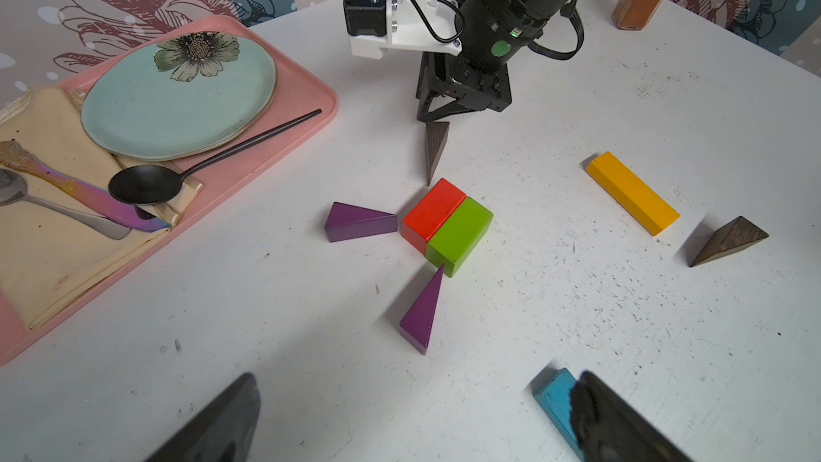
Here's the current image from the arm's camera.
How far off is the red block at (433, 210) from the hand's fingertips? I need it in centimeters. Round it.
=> My estimate: 20cm.
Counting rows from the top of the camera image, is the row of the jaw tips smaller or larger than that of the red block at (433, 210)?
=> The row number is larger for the jaw tips.
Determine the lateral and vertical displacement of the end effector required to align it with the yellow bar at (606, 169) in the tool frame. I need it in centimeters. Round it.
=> Shift 20cm right and 4cm down.
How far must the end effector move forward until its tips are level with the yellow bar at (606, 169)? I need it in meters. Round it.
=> The yellow bar at (606, 169): 0.26m.
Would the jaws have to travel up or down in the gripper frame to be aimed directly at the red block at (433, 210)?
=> Go down.
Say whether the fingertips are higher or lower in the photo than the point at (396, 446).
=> In the photo, the fingertips appear higher than the point at (396, 446).
